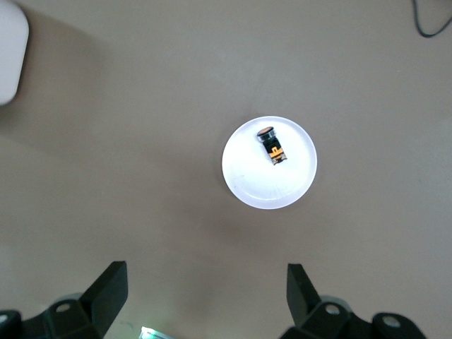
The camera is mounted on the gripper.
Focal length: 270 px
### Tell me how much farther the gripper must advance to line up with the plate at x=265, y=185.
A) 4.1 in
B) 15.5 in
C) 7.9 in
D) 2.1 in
B) 15.5 in

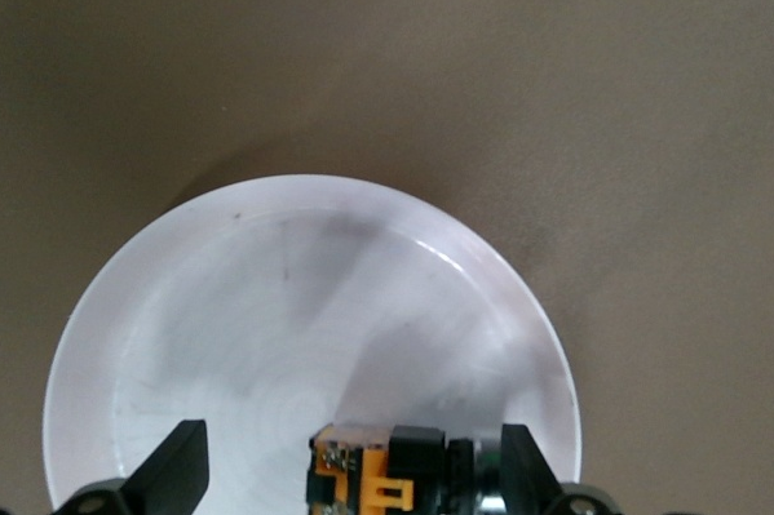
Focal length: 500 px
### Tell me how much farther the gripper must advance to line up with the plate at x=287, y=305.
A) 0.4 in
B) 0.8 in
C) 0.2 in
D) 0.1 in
B) 0.8 in

